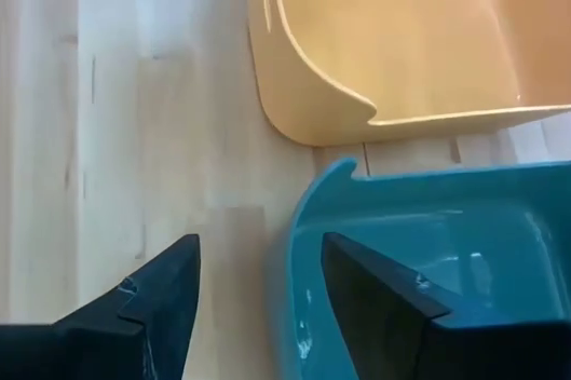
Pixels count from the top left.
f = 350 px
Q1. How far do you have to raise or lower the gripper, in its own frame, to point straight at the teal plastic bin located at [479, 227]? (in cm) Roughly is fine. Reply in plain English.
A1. For the arm to point straight at the teal plastic bin located at [479, 227], its up/down shift in the tool frame is 7 cm down.

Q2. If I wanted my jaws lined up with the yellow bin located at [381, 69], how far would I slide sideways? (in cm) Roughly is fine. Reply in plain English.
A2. From here, 11 cm right.

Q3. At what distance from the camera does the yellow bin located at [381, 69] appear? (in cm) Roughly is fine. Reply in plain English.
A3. The yellow bin located at [381, 69] sits about 30 cm away.

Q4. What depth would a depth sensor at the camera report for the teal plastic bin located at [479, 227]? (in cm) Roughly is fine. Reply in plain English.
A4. I'd say 28 cm.

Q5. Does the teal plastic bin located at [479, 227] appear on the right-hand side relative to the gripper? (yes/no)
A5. Yes

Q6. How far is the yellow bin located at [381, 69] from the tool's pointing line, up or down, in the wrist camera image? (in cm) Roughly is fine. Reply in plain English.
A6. Estimate: 5 cm up.

